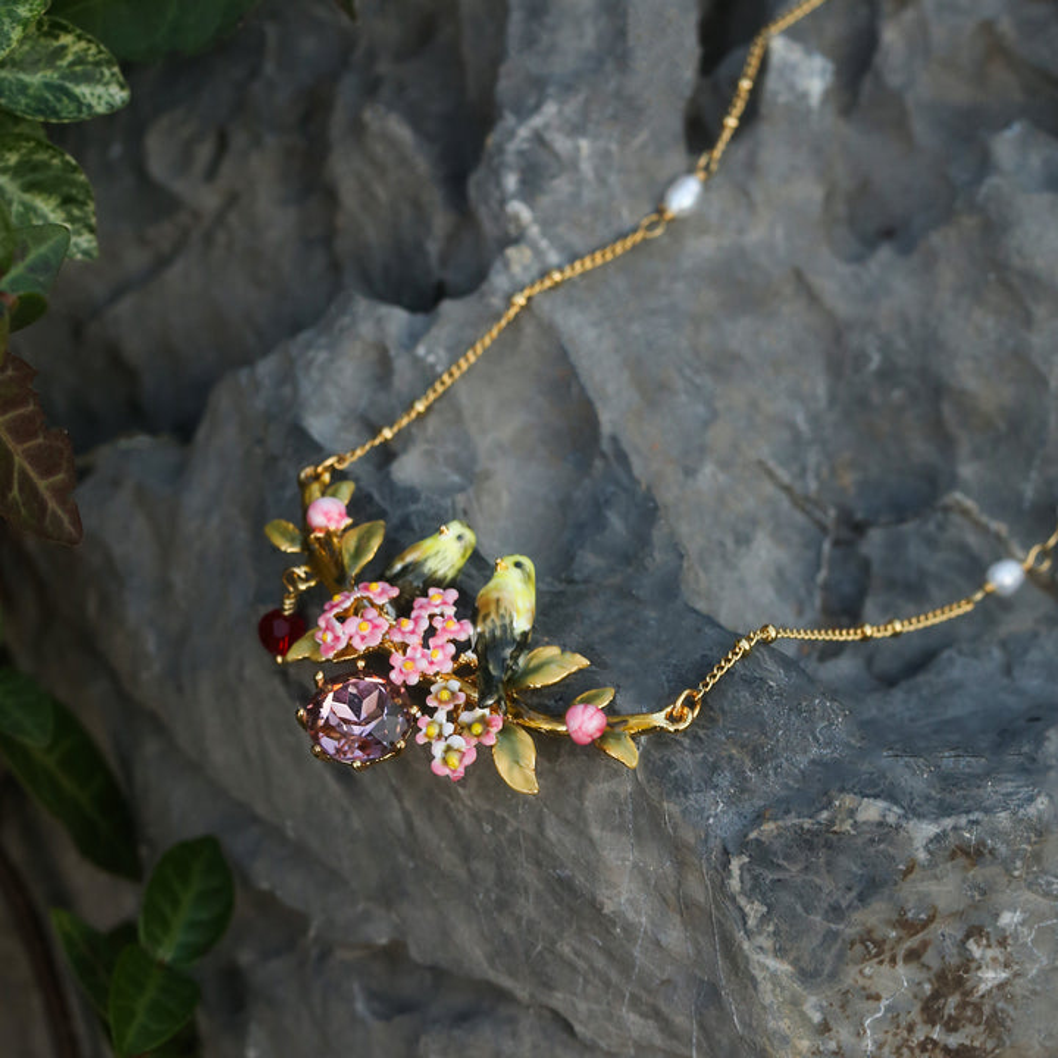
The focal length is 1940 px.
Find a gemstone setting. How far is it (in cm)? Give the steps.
Pixel: (357, 720)
Edge pixels: (304, 726), (413, 714)
Span in the image = √((413 − 304)² + (726 − 714)²) = 110 px
Real span ≈ 1.2 cm
Depth = focal length × real span ÷ span in the image = 1940 × 1.2 ÷ 110 = 21.2 cm
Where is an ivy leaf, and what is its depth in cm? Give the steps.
Pixel: (187, 902)
Edge pixels: (166, 961), (209, 836)
Span in the image = √((209 − 166)² + (961 − 836)²) = 132 px
Real span ≈ 1.7 cm
Depth = focal length × real span ÷ span in the image = 1940 × 1.7 ÷ 132 = 25.0 cm
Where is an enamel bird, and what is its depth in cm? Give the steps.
Pixel: (503, 625)
Edge pixels: (485, 707), (517, 556)
Span in the image = √((517 − 485)² + (707 − 556)²) = 154 px
Real span ≈ 1.7 cm
Depth = focal length × real span ÷ span in the image = 1940 × 1.7 ÷ 154 = 21.4 cm
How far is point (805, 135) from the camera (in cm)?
27.0
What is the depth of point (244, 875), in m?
0.26
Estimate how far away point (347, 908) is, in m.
0.24
